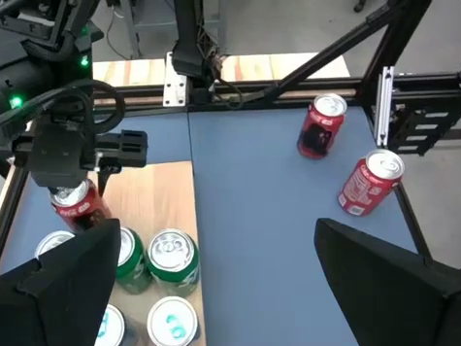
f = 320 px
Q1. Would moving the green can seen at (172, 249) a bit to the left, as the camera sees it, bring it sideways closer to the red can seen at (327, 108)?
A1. No

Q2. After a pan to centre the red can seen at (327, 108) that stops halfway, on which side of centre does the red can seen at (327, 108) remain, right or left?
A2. Right

